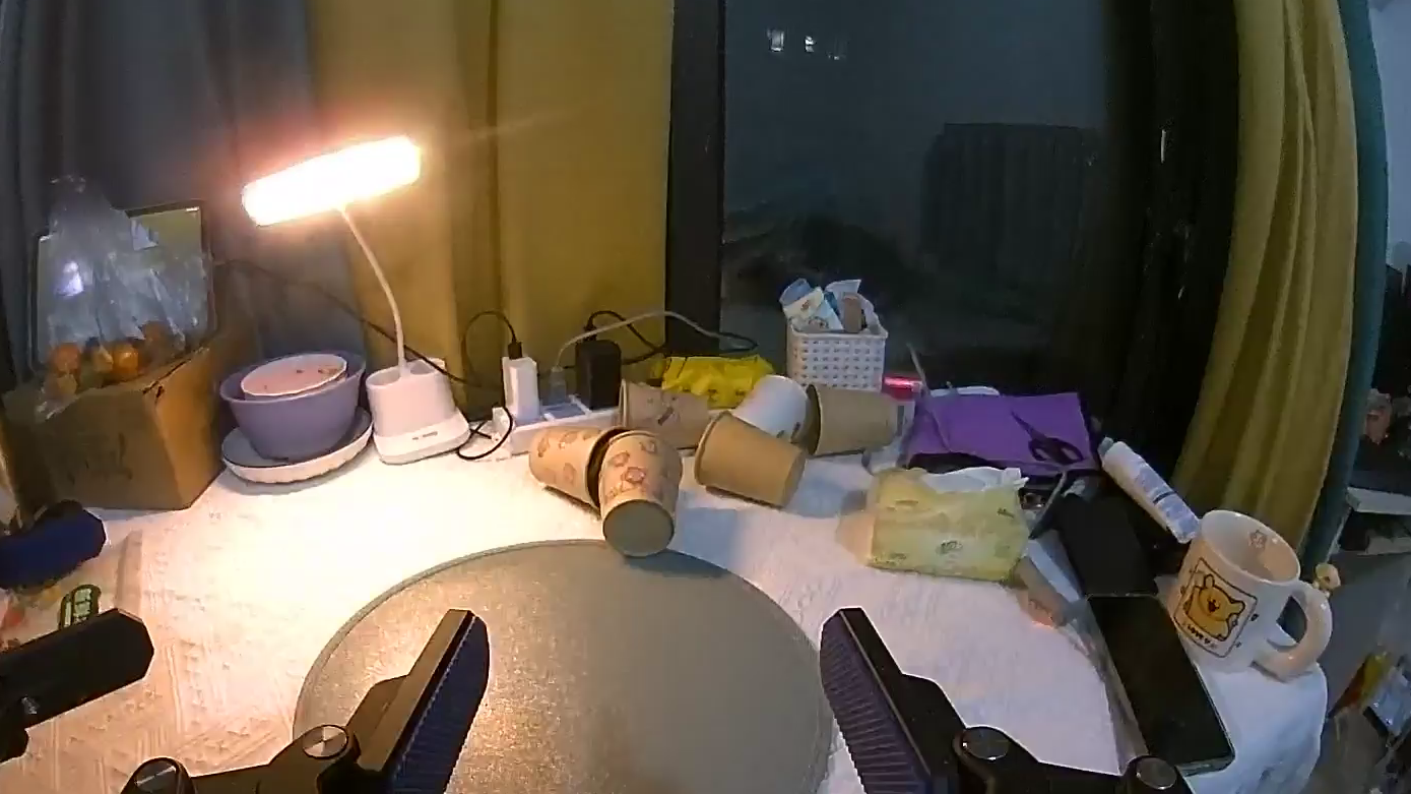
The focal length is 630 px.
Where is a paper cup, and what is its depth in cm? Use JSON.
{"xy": [739, 460], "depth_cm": 51.7}
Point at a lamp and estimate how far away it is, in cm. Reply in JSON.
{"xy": [410, 400], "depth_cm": 61.9}
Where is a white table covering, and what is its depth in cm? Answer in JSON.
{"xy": [253, 578], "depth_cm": 41.2}
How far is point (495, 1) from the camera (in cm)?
48.8
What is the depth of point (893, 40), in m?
0.686
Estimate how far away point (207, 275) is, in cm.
55.6
